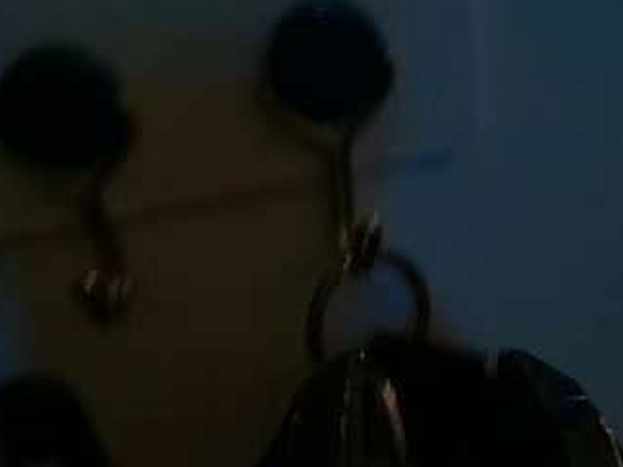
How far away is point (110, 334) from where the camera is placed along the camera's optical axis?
13.2 centimetres

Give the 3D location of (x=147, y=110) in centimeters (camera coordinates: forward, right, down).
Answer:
(12.4, -2.5, -1.9)

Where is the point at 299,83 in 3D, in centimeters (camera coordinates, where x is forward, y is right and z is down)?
(12.0, -0.1, -2.2)

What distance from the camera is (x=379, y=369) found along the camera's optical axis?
0.383 ft

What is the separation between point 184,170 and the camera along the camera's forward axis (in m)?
0.127

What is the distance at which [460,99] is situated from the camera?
0.131 m

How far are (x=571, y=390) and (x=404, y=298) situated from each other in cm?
5.2

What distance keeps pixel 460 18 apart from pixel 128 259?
0.218 ft

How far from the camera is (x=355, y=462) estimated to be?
0.281ft

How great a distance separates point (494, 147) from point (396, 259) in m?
0.026

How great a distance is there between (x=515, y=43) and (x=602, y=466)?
0.077 metres

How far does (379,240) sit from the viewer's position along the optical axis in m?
0.135

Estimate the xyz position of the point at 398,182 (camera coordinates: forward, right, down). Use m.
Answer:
(0.133, 0.015, -0.009)

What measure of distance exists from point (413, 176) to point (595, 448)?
2.51 inches

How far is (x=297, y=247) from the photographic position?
0.437ft

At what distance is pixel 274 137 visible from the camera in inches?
5.04

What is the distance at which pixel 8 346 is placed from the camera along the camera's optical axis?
130 millimetres
